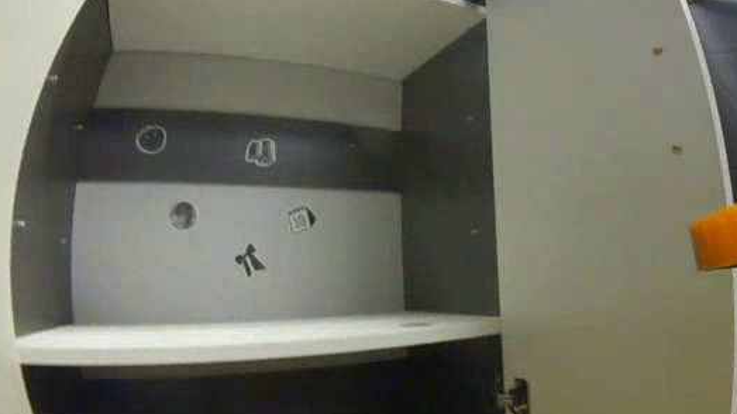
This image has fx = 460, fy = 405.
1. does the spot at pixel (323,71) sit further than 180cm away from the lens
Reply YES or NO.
NO
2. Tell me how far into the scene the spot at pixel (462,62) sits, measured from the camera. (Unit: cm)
roughly 59.0cm
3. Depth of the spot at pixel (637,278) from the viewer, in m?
roughly 0.291m
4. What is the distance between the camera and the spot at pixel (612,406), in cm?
roughly 29.3cm
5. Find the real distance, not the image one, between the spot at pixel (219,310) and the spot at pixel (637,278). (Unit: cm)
roughly 52.8cm
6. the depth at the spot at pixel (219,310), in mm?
roughly 599mm
